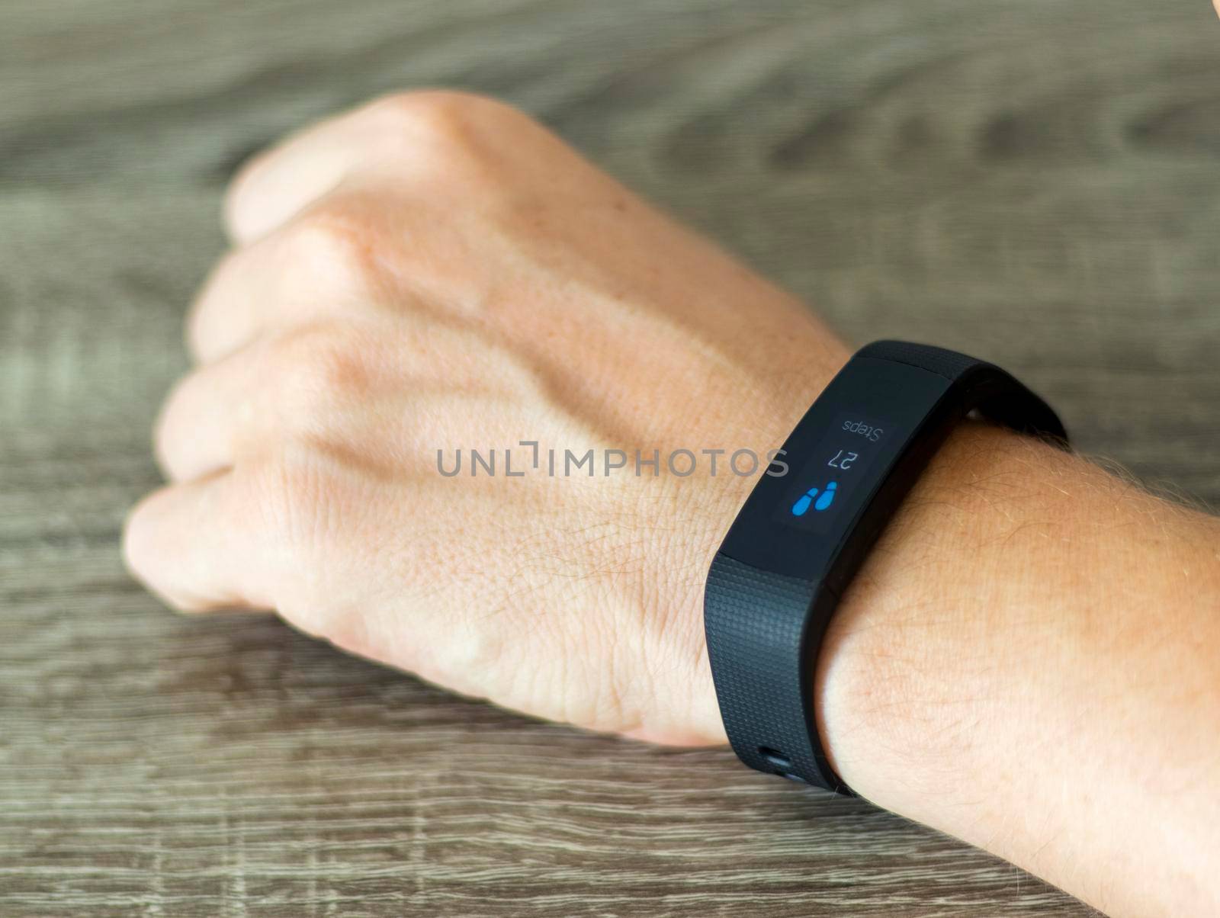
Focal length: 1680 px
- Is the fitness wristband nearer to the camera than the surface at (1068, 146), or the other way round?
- The fitness wristband.
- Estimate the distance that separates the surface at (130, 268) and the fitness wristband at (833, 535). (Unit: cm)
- 18.4 centimetres.
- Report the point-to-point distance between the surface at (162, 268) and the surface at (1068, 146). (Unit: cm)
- 19.8 centimetres.
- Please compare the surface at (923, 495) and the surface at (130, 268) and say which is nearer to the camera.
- The surface at (923, 495).
